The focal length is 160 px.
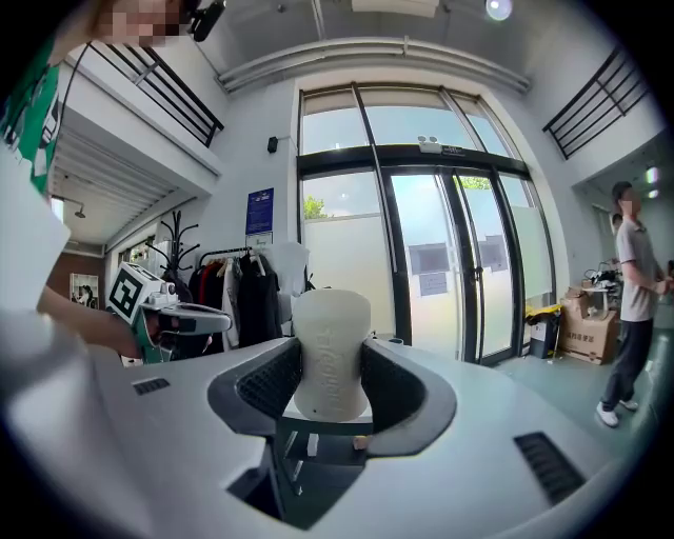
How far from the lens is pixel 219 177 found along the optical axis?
1.59 meters

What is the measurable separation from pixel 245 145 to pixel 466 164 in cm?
281.5

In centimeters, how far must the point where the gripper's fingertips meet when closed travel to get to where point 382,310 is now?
157.0

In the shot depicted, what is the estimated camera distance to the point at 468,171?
1.49 m

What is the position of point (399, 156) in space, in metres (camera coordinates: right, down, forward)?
(0.759, -1.249, 1.570)

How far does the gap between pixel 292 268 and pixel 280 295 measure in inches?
8.41

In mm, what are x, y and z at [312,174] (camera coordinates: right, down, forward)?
(-273, -1083, 1772)

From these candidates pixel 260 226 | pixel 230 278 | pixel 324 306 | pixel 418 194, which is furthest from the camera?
pixel 418 194

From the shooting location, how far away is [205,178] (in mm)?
1468

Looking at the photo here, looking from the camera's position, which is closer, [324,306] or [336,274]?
[324,306]

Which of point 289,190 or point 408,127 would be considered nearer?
point 289,190

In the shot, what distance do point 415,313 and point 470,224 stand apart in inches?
45.41

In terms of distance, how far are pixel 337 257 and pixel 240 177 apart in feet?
4.72

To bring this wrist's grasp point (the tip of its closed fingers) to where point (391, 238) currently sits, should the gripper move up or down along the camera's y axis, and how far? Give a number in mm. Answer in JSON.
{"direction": "up", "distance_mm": 294}

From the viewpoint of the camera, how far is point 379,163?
1.63 m

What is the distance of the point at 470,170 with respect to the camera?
148.3 centimetres

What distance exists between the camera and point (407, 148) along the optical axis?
1.56 m

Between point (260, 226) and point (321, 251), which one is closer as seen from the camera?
point (260, 226)

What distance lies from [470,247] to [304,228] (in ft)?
6.00

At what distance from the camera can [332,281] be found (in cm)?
162.7

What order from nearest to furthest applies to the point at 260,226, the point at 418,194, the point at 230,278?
the point at 230,278 → the point at 260,226 → the point at 418,194

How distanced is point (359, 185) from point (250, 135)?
160.7 centimetres

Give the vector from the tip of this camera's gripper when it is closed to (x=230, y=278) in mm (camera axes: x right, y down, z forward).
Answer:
(-722, 55, 879)

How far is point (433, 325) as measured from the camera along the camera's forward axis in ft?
4.69

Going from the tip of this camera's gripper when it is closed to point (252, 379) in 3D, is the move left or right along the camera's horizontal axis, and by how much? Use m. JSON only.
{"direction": "left", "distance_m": 0.028}

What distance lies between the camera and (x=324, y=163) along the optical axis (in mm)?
1666

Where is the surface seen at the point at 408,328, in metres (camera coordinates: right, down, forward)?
(0.722, 0.650, 1.410)
